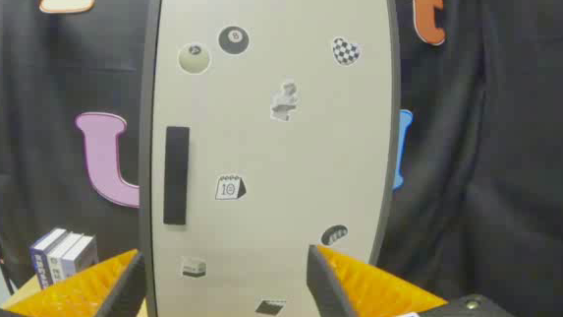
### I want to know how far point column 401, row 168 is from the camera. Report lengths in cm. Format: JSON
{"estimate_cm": 105.6}

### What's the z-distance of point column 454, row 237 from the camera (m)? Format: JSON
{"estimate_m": 1.089}

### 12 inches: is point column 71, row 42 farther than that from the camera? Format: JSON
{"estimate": true}

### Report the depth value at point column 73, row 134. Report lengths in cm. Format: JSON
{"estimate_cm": 74.6}

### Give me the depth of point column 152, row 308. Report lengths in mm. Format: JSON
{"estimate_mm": 426}

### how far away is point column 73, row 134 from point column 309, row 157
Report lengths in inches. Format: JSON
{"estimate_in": 26.7}

